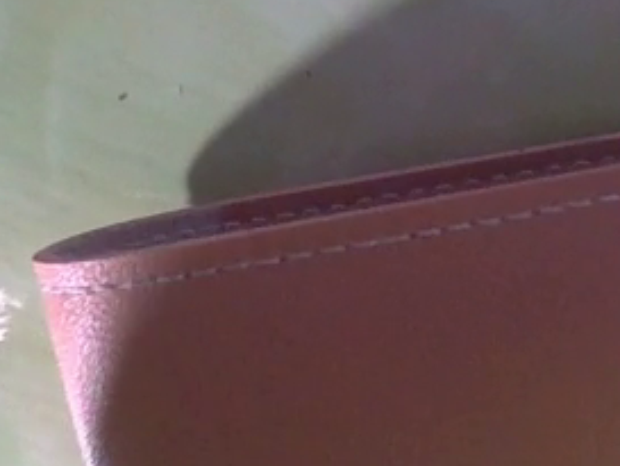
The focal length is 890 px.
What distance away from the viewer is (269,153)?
0.104m

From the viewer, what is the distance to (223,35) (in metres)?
0.102

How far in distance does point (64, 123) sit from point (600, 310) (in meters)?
0.063

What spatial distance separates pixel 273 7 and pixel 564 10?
32 millimetres

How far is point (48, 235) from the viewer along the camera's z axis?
10.7cm

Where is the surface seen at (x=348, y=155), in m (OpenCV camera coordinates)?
(0.005, -0.009, 0.103)

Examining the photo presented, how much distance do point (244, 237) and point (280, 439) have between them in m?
0.020

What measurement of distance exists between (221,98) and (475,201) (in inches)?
1.34

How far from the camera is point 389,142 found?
10.2cm

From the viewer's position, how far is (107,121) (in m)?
0.105

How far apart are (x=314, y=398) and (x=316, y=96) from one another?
3.5 centimetres

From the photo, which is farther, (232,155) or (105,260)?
(232,155)

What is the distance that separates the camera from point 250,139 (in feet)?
0.340

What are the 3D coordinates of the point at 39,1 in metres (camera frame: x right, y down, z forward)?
(-0.030, -0.025, 0.103)

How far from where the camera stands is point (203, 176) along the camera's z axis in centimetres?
10.5

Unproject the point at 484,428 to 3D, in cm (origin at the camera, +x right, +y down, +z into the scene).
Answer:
(1.8, 2.0, 8.7)

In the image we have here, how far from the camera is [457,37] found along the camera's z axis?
10.0 centimetres

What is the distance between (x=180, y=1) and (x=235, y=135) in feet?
0.051

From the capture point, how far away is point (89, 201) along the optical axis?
10.6cm
